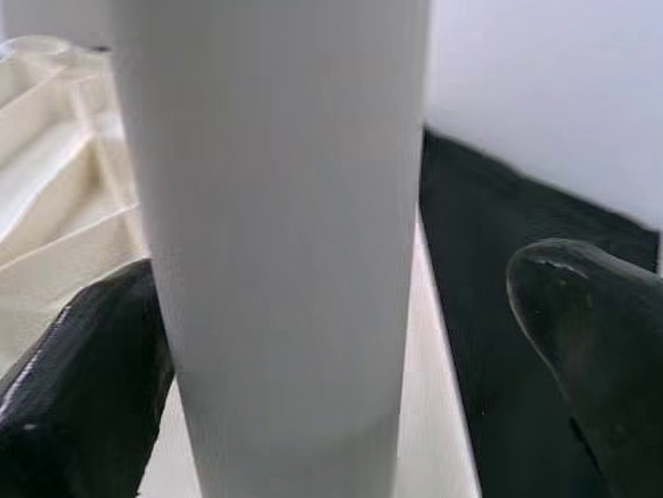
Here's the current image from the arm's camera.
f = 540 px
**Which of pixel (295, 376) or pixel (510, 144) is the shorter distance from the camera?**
pixel (295, 376)

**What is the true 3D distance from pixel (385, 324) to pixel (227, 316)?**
2.3 cm

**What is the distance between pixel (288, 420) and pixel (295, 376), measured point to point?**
0.8 cm

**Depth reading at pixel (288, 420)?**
7.7 cm

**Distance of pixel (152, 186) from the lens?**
6.3 cm

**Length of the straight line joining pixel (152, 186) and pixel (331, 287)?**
2.5 cm

